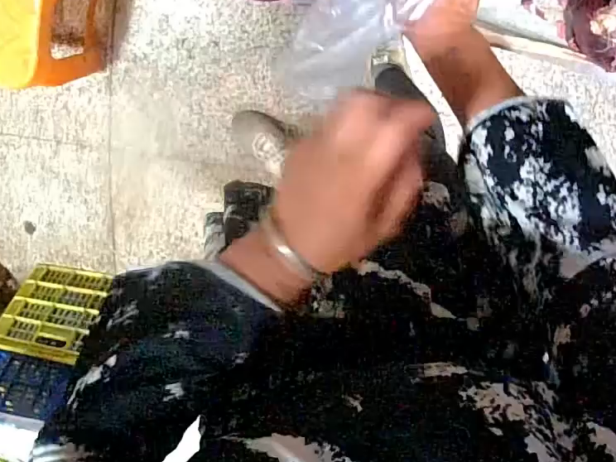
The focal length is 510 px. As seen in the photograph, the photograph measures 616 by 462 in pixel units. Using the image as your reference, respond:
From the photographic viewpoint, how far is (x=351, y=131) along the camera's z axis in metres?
0.268

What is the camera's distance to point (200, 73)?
113.7 centimetres

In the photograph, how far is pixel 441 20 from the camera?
1.159 ft

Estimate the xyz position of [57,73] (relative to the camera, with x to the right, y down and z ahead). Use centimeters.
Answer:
(-53.5, -32.0, 94.2)

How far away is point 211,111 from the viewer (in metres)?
1.174

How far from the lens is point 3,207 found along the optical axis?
1355 mm

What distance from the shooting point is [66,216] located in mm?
1357

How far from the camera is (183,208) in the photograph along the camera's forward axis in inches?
51.39

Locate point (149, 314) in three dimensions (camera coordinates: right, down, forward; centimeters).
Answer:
(-11.6, 6.1, 35.5)

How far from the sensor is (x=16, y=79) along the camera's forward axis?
84.7 cm

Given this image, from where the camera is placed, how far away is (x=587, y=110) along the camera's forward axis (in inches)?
44.57

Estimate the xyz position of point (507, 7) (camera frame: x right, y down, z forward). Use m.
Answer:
(0.188, -0.215, 0.428)

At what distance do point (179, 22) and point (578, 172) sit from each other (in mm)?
1006
